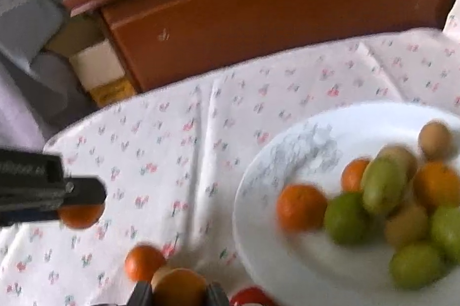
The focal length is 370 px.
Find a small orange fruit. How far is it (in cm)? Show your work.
Location: (141, 263)
Endpoints: (129, 278), (156, 247)
Size in pixels = sqrt((156 - 129)^2 + (278 - 247)^2) = 41 px
Actual size ≈ 2.7 cm
Depth = focal length * actual size / size in pixels = 370 * 2.7 / 41 = 24.4 cm
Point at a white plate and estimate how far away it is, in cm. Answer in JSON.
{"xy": [311, 274], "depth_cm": 19.4}
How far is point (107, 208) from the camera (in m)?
0.333
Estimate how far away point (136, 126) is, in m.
0.419
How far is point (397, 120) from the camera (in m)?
0.247
